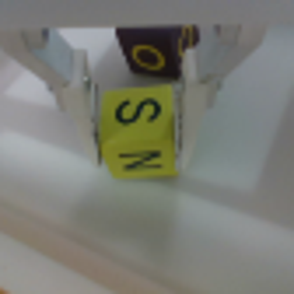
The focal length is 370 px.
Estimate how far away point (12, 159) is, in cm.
19.5
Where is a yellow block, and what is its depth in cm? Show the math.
Position in the image: (138, 131)
Opposite edges: (102, 134), (172, 130)
Size in the image = sqrt((172 - 102)^2 + (134 - 130)^2) = 70 px
Physical size ≈ 3.1 cm
Distance = focal length * physical size / size in the image = 370 * 3.1 / 70 = 16.4 cm
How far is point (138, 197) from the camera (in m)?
0.170
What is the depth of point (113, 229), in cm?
16.3
